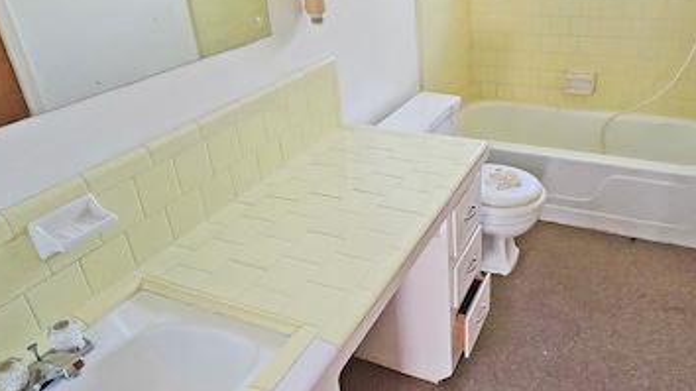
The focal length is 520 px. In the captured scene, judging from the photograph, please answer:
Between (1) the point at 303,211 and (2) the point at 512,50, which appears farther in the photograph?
(2) the point at 512,50

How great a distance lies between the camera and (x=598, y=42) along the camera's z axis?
277 centimetres

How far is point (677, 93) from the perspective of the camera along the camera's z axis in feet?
8.79

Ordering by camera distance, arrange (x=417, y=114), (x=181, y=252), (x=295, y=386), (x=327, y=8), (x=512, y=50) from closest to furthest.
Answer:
(x=295, y=386) < (x=181, y=252) < (x=327, y=8) < (x=417, y=114) < (x=512, y=50)

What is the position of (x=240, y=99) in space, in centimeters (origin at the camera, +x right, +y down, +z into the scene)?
(-29, -27, 146)

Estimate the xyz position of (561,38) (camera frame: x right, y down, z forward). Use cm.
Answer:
(128, -94, 287)

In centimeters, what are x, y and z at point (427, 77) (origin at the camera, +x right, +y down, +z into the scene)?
(42, -61, 259)

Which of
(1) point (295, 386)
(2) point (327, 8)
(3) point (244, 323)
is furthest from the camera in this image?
(2) point (327, 8)

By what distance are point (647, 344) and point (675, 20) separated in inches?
69.2

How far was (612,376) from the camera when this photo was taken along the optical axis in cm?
177

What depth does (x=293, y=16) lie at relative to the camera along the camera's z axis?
5.21ft

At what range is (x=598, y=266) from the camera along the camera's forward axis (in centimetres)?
228

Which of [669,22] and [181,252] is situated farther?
[669,22]

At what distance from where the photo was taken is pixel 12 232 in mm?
1008

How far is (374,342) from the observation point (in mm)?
1913

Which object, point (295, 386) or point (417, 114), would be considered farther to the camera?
point (417, 114)

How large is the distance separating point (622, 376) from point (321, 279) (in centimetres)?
129

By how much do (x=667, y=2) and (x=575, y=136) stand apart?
2.99 feet

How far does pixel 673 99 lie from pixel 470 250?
187 centimetres

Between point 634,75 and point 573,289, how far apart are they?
143cm

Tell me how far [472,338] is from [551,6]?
2003 millimetres

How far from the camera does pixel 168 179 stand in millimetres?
1278

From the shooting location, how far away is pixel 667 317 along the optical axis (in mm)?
1965
